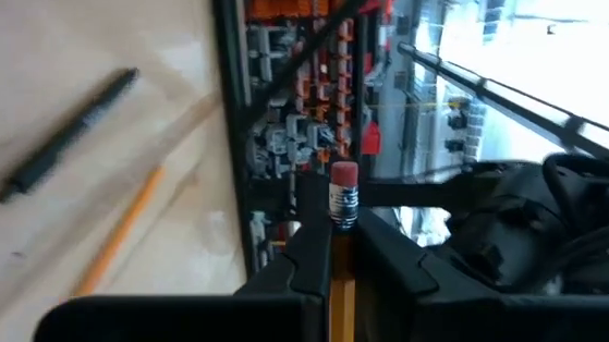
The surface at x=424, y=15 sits 4.452 meters from the camera.
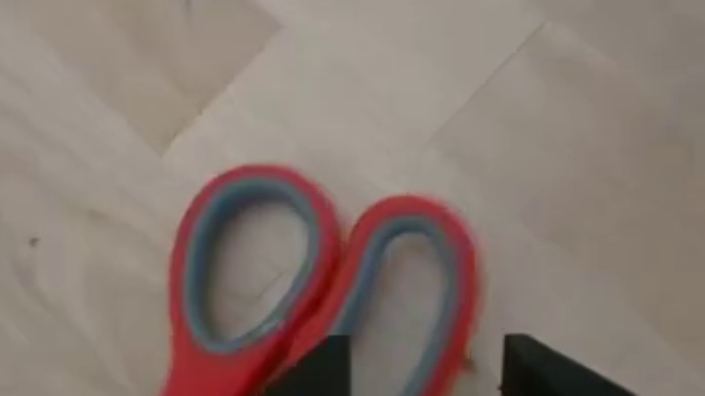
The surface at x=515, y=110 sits 0.157 meters from the camera.
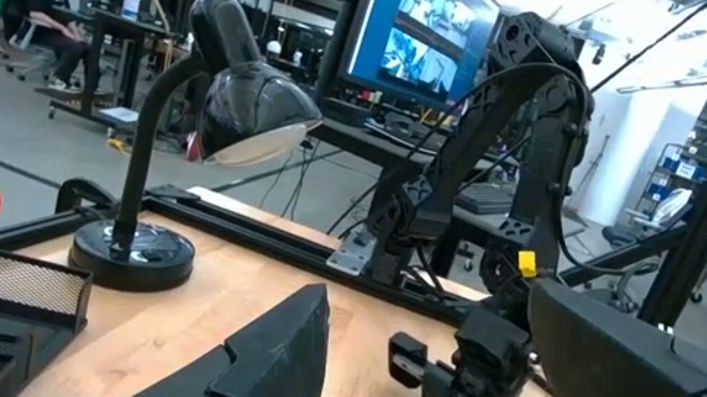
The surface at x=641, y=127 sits 4.622 meters from the camera.
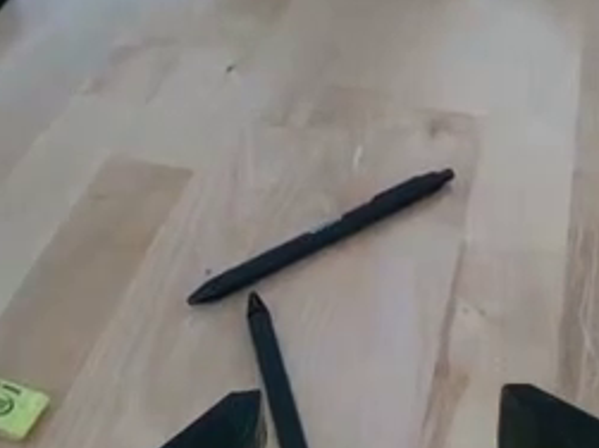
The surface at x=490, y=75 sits 0.449 meters from the camera.
